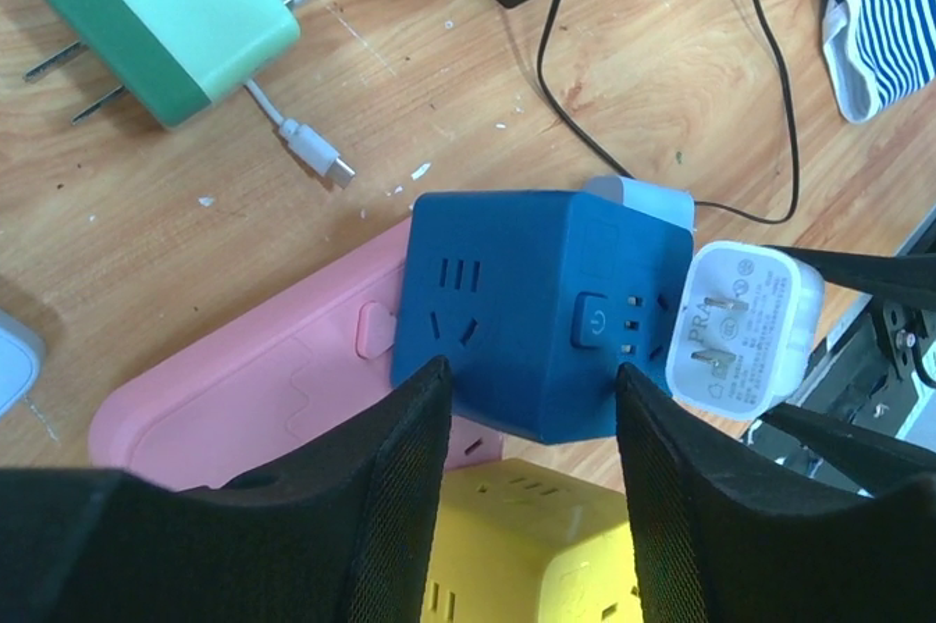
[request] From the camera's viewpoint, would 'go right of the white adapter block at (751, 302)' be a good hint for finding the pink adapter?
[reply] No.
[request] If the photo is flipped horizontally, on which side of the pink adapter would the white adapter block at (751, 302) appear: right or left?
[reply] Left.
